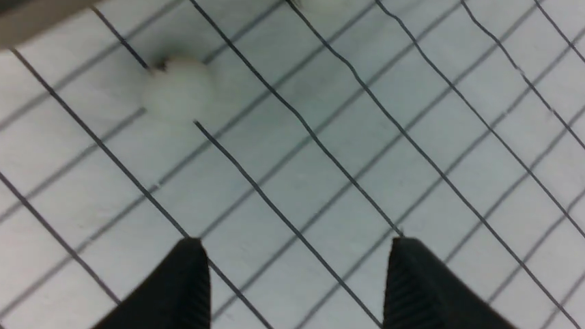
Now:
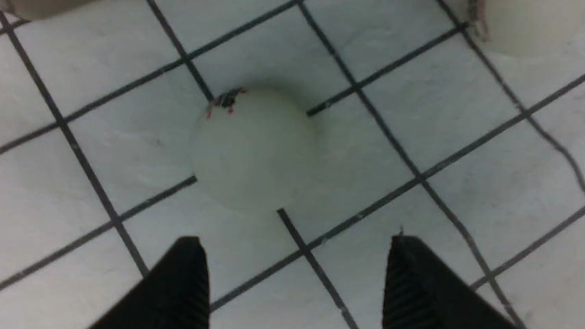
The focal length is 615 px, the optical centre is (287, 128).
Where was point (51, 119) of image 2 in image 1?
[44, 90]
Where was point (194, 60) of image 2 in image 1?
[129, 41]
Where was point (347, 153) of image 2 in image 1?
[229, 84]
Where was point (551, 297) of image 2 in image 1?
[350, 145]
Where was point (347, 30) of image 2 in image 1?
[217, 7]
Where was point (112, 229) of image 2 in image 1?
[98, 148]
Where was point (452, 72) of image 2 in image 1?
[283, 26]
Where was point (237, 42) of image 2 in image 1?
[150, 24]
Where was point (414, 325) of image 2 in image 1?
on the gripper
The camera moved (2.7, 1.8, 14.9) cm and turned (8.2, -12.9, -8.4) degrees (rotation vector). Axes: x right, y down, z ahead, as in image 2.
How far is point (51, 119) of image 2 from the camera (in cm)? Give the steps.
Same point in image 1: (44, 90)
Lens distortion: small
With the camera's turn undone = (44, 90) rotated by (-8.2, 12.9, 8.4) degrees = (195, 155)
Disparity in x = 195 - 51 = 144 px
Pixels from centre = 195 - 287 = -92 px
Depth = (focal length × move right - pixels from centre × move ahead) / disparity = (615 × 2.7 - (-92) × 14.9) / 144 = (1660.5 - (-1370.8)) / 144 = 3031.3 / 144 = 21.1 cm
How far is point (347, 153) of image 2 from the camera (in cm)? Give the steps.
Same point in image 1: (229, 84)
Lens distortion: small
With the camera's turn undone = (229, 84) rotated by (-8.2, 12.9, 8.4) degrees = (368, 174)
Disparity in x = 368 - 347 = 21 px
Pixels from centre = 368 - 287 = 81 px
Depth = (focal length × move right - pixels from centre × move ahead) / disparity = (615 × 2.7 - 81 × 14.9) / 21 = (1660.5 - 1206.9) / 21 = 453.6 / 21 = 21.6 cm
